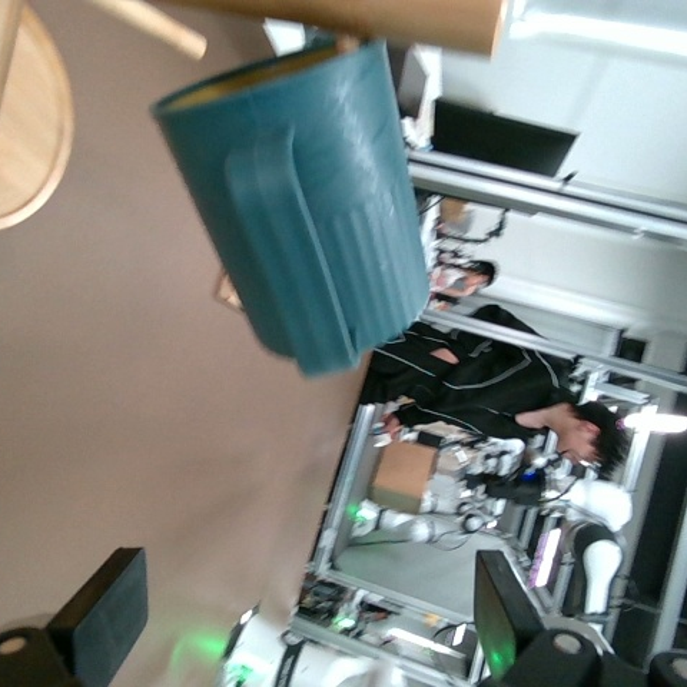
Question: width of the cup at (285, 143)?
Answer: Roughly 6.8 centimeters.

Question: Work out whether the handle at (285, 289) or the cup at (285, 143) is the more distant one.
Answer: The handle.

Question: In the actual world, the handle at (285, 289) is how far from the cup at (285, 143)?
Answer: Roughly 4.4 centimeters.

